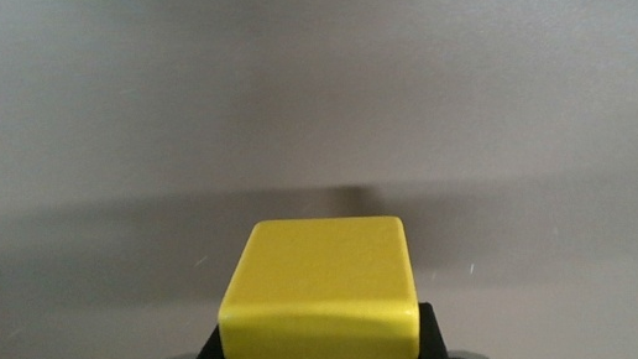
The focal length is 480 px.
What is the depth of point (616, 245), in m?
0.195
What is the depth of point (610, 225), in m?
0.191
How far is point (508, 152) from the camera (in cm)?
17.9
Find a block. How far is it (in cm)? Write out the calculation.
Location: (318, 313)
Opposite edges: (220, 331), (418, 331)
Size in the image = 418 - 220 = 198 px
Physical size ≈ 4.8 cm
Distance = focal length × physical size / size in the image = 480 × 4.8 / 198 = 11.6 cm
